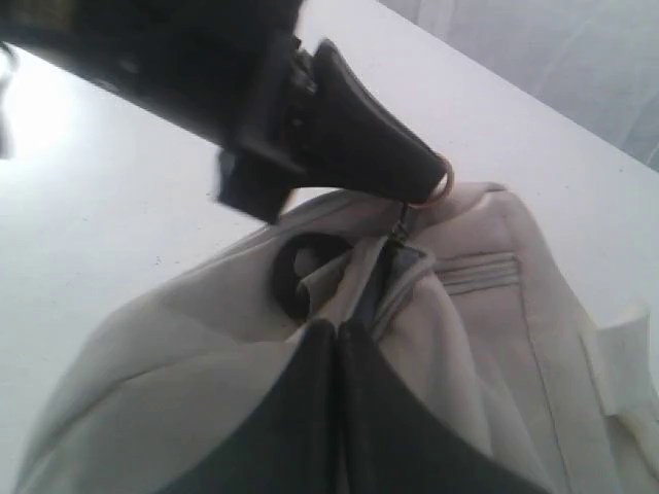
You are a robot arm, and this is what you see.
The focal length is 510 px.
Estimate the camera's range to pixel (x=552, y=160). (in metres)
Its depth is about 0.520 m.
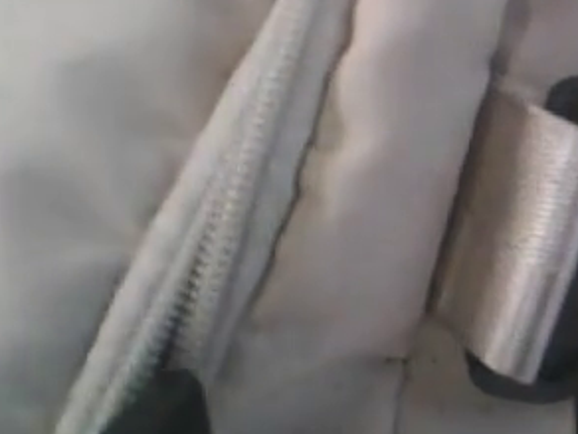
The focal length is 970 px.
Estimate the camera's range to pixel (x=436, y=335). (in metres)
Its depth is about 0.147 m.
